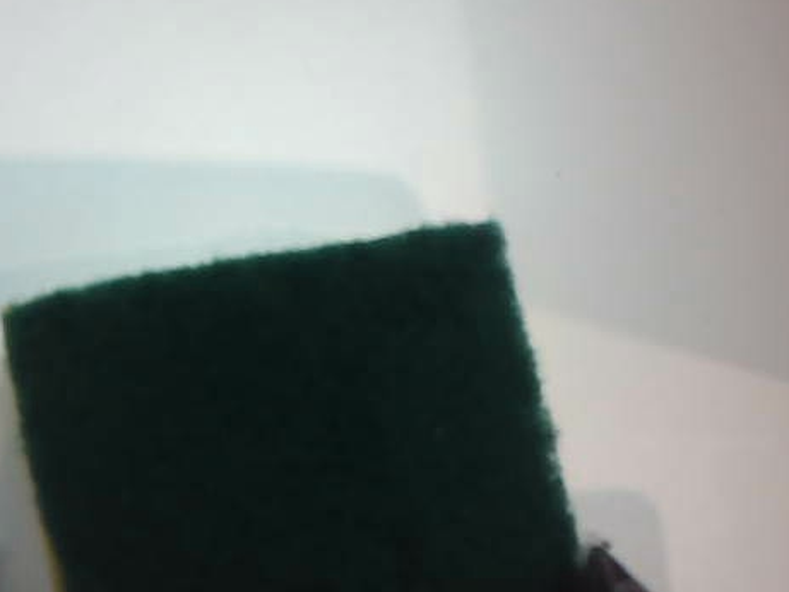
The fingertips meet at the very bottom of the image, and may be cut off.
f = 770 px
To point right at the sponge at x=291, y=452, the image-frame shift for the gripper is up.
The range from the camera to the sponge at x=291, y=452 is 9.7 cm.
